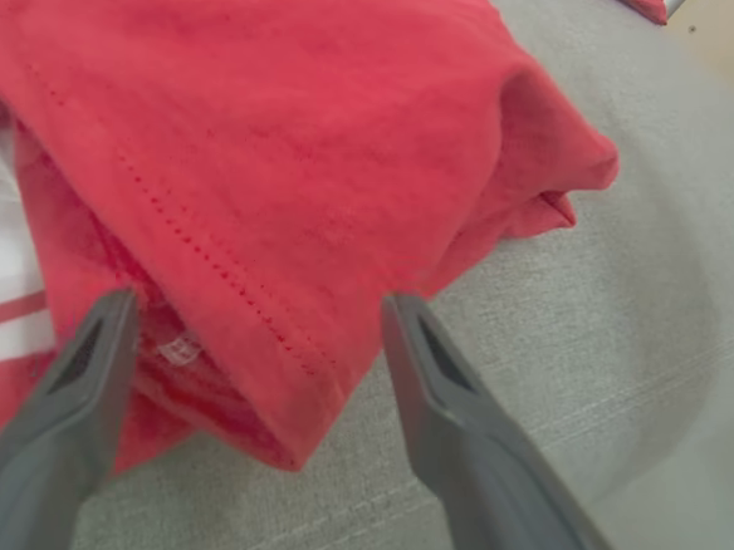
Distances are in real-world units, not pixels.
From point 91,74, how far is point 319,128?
0.047m

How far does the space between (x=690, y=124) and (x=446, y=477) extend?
36.9cm

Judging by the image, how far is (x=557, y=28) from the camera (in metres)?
0.361

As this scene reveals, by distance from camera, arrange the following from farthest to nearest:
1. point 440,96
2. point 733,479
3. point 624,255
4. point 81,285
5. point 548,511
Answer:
1. point 733,479
2. point 624,255
3. point 440,96
4. point 81,285
5. point 548,511

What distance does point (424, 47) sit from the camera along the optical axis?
147mm

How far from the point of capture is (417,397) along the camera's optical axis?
0.291ft

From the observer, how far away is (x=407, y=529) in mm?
159

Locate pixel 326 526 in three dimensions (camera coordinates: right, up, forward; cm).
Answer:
(-0.9, -5.8, 14.3)

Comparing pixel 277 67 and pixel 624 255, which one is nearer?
pixel 277 67

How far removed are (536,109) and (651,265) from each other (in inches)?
5.14

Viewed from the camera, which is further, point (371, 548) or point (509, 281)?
point (509, 281)

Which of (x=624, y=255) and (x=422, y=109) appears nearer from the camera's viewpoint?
(x=422, y=109)

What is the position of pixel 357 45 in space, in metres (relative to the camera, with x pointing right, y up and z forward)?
(-0.002, 0.053, 0.139)

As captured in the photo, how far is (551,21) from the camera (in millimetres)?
362

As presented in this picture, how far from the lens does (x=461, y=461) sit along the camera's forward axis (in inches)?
3.20

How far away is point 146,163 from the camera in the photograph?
10.7cm

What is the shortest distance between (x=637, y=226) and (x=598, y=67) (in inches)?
4.70

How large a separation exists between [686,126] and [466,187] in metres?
0.289

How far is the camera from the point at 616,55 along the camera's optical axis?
1.267ft

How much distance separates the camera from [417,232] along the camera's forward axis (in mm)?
138

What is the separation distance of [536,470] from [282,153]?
7.4 centimetres

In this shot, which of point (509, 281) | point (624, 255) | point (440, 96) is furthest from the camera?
point (624, 255)

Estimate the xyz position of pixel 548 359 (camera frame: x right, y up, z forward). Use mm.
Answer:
(56, -26, 210)
